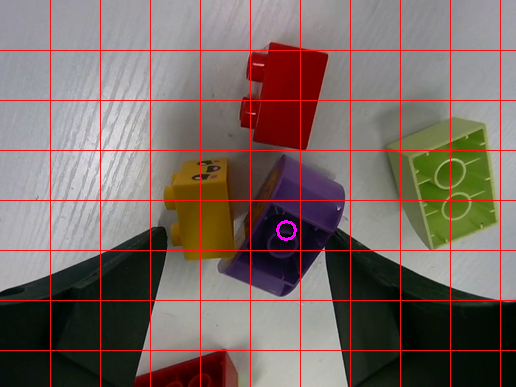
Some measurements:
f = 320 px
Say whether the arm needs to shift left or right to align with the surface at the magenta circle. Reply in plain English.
Easy: right.
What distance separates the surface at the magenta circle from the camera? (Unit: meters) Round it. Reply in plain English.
0.13 m.
